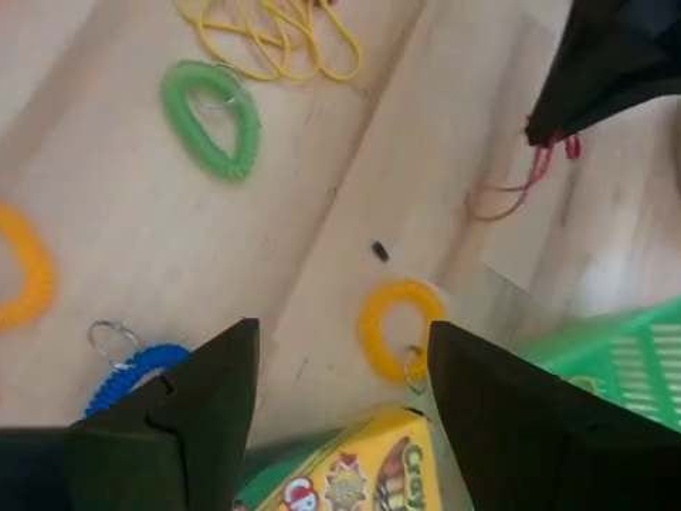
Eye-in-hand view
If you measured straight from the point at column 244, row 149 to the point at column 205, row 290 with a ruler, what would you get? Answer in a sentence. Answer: The Euclidean distance from the point at column 244, row 149 to the point at column 205, row 290 measures 6.8 centimetres.
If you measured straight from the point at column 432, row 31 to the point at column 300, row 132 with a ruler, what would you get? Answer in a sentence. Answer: The Euclidean distance from the point at column 432, row 31 to the point at column 300, row 132 measures 11.1 centimetres.
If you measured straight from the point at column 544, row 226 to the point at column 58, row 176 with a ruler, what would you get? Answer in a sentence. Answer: The Euclidean distance from the point at column 544, row 226 to the point at column 58, row 176 measures 26.8 centimetres.
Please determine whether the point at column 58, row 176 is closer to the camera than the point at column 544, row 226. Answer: Yes.
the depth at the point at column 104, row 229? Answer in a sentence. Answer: The distance between the lens and the point at column 104, row 229 is 18.8 centimetres.
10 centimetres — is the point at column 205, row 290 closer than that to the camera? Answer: No.
